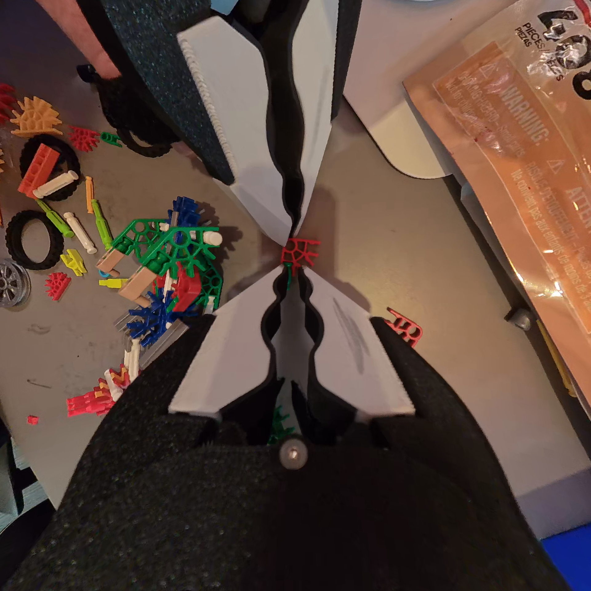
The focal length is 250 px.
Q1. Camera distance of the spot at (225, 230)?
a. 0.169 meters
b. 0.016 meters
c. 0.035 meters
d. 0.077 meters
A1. a.

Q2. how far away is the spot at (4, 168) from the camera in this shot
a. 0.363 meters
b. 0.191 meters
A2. b.

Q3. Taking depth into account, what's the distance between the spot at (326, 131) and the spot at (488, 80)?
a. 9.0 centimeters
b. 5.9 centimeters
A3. a.

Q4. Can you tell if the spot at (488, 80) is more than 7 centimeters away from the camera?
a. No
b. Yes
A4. b.

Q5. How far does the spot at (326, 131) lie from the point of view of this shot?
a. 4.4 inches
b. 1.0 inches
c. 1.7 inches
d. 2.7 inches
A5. a.

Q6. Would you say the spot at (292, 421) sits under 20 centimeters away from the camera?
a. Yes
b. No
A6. a.

